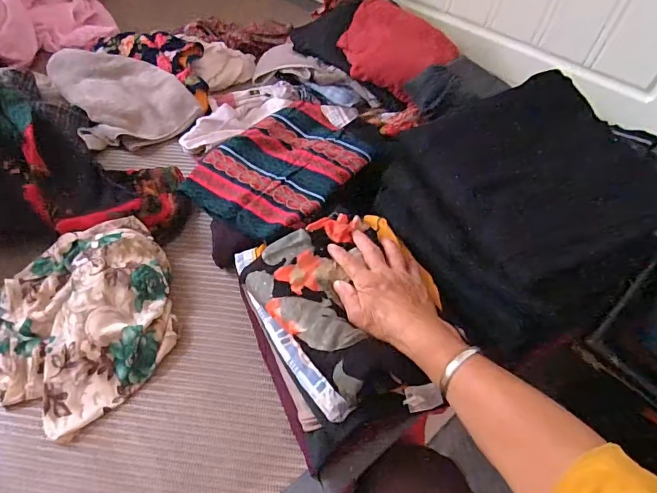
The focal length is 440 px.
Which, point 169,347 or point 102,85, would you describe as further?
point 102,85

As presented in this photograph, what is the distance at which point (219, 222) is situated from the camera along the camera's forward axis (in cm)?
64.7

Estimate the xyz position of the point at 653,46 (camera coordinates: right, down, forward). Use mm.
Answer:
(534, -338, 797)

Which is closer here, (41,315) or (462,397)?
(462,397)

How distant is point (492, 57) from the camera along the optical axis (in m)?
1.016

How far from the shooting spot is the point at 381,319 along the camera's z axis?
19.30 inches

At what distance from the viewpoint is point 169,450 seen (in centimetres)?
49.5

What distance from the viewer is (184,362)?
1.822 ft

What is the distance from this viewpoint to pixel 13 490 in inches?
17.33

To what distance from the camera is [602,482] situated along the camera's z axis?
0.341m

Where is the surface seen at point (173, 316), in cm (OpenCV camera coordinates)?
(-21.3, 9.4, 57.8)

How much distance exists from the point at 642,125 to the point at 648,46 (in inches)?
5.57

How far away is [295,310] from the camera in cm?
49.6

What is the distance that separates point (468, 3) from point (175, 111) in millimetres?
668

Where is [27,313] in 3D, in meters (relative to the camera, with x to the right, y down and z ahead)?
(-0.395, 0.087, 0.530)

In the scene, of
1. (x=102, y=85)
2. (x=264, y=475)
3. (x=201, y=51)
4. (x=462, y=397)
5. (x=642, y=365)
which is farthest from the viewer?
(x=201, y=51)

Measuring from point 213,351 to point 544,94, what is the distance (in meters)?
0.569

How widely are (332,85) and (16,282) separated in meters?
0.681

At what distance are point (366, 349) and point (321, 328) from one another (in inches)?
2.34

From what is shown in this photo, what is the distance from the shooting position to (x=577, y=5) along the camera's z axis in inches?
33.29

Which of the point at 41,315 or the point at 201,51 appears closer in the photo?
the point at 41,315

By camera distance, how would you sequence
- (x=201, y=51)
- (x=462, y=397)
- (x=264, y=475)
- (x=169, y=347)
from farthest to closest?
(x=201, y=51), (x=169, y=347), (x=264, y=475), (x=462, y=397)

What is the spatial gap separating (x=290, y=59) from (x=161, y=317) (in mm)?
626
